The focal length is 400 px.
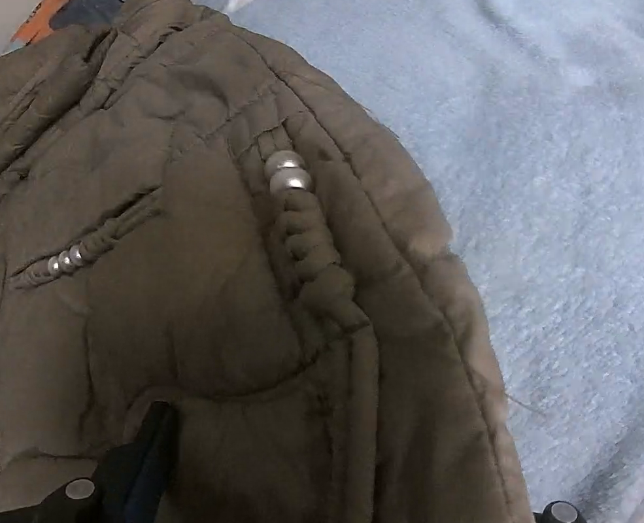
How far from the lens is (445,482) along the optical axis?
0.06 meters

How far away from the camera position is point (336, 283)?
8.8cm

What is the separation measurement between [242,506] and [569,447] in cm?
8.8

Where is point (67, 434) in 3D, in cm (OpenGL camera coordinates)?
(-9.9, -6.7, -12.5)

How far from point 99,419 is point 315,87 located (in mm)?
142

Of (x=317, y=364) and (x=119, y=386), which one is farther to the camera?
(x=119, y=386)

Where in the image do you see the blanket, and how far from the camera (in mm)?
(594, 150), 117 mm

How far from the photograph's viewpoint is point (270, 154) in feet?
0.40

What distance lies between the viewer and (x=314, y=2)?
24.2cm

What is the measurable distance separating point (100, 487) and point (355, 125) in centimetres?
11.5

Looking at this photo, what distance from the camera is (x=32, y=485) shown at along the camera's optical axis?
0.387ft

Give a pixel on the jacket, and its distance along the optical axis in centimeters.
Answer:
(169, 273), 11.8 centimeters

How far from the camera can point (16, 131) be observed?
0.26m

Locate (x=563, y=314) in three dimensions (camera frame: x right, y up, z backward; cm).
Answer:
(7.2, -1.3, -10.4)

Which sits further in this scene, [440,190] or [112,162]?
[112,162]

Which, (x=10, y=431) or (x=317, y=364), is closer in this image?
(x=317, y=364)

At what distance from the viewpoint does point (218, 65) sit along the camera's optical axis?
0.16 meters

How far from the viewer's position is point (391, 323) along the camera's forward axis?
0.08m

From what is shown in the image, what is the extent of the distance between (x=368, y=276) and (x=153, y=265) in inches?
2.93
